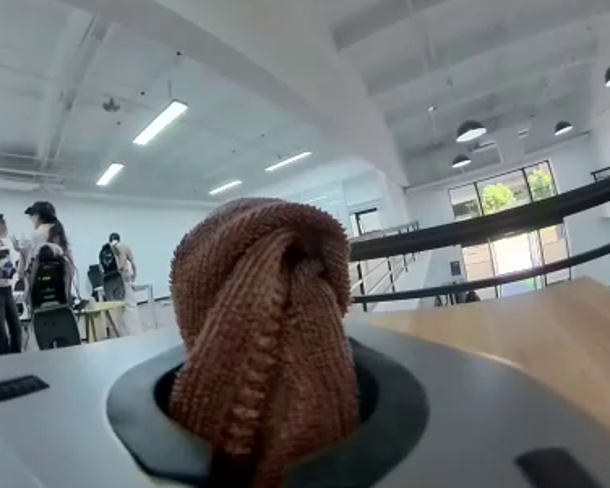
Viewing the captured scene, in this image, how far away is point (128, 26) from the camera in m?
0.71

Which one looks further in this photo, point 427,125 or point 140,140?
point 427,125

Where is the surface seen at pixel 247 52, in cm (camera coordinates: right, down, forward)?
(-33.7, -119.0, 120.4)

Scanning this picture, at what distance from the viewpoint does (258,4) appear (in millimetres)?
1382

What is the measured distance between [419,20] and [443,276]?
8.11 m

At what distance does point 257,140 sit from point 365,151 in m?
3.17

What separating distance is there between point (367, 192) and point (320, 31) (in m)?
4.88

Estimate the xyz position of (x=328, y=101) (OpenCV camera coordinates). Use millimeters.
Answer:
(295, -1528, 2373)

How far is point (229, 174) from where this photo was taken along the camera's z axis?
7.19m

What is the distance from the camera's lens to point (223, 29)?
101.7 cm

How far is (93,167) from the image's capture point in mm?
4707

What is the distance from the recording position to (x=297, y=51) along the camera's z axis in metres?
1.89

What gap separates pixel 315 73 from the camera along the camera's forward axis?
2.19m

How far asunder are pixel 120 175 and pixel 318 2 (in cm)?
651.2

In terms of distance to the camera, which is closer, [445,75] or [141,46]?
[141,46]

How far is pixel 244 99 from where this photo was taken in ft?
12.85

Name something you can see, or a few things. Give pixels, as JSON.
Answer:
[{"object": "bunched brown cloth", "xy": [266, 323]}]

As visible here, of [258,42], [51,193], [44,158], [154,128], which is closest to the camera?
[258,42]
